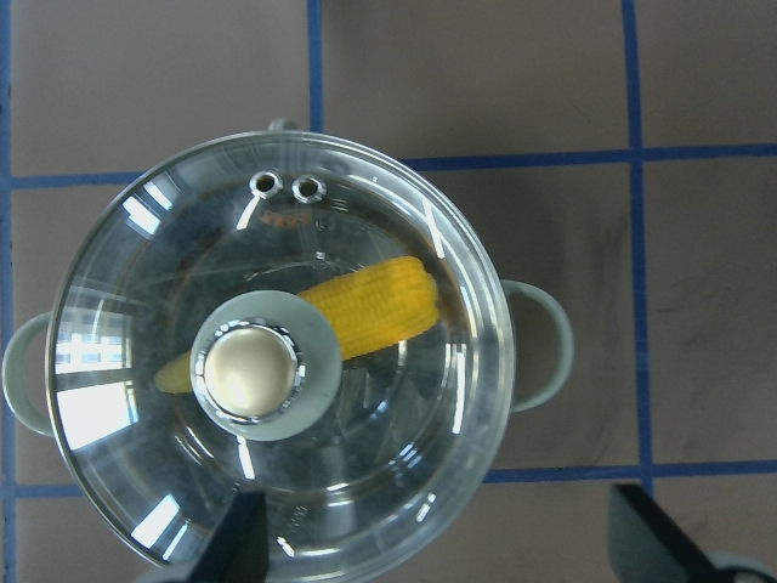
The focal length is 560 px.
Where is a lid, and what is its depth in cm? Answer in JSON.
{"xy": [227, 255], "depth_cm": 36.2}
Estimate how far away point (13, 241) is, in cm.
42.9
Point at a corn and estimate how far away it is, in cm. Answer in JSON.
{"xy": [376, 306], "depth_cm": 32.6}
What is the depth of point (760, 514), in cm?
41.4
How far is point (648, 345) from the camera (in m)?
0.419
